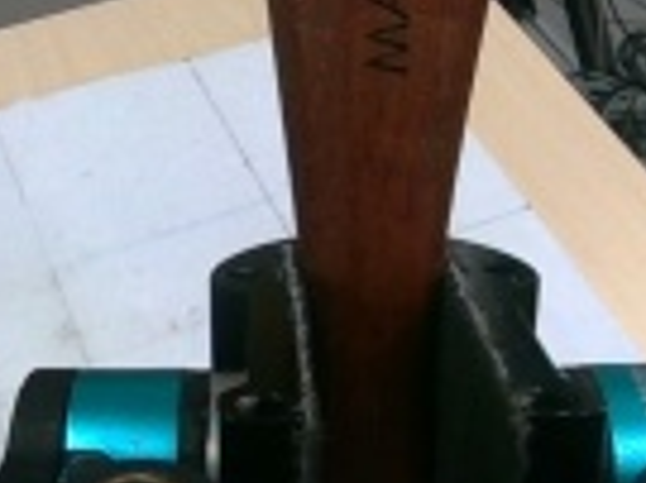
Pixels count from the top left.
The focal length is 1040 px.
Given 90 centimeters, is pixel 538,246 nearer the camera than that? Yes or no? yes
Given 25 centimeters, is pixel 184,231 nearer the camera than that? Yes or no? no
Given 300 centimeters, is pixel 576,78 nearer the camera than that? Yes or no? yes
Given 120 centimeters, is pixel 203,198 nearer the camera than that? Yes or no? yes
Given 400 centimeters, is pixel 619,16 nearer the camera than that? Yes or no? yes
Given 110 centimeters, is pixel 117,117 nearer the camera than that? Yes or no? yes
